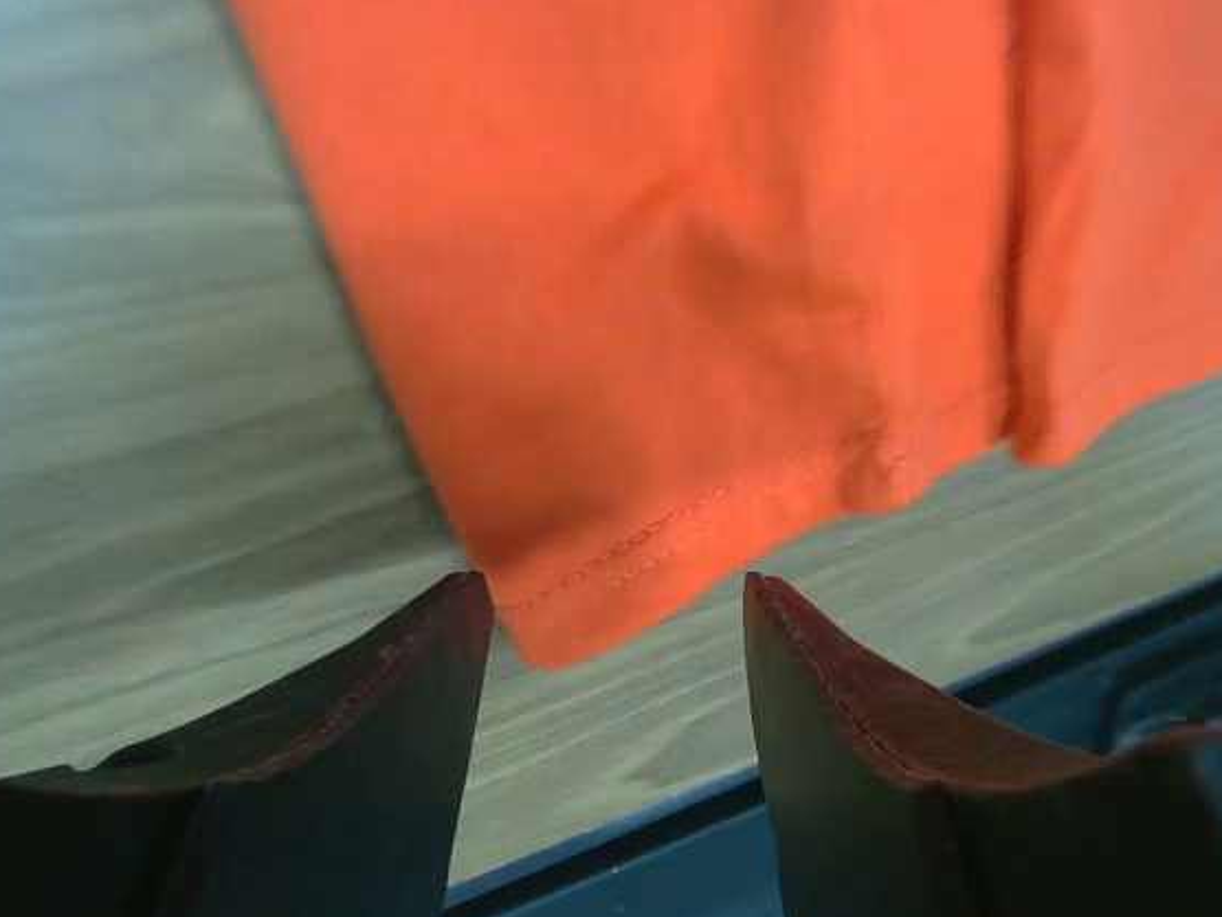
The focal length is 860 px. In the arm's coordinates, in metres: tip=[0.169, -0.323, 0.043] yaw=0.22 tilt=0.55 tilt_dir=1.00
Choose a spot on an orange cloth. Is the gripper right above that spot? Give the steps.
Orange cloth: at (673, 221)
Spot straight below the gripper: (569, 528)
Offset right in the image ≈ 0.023 m
Offset up in the image ≈ 0.056 m
Image right, in the arm's axes = (cos(yaw), sin(yaw)) = (cos(0.22), sin(0.22)) = (0.976, 0.218)
Image up, in the arm's axes = (-sin(yaw), cos(yaw)) = (-0.218, 0.976)
Move = offset right × image right + offset up × image up = 0.023 × (0.976, 0.218) + 0.056 × (-0.218, 0.976) = (0.010, 0.060) m
Goal = tip + move = (0.169, -0.323) + (0.010, 0.060) = (0.179, -0.263) m
Distance to move = √(0.010² + 0.060²) = 0.061 m
Lined up (within 0.02 m)? 0.061 ≥ 0.02, so no
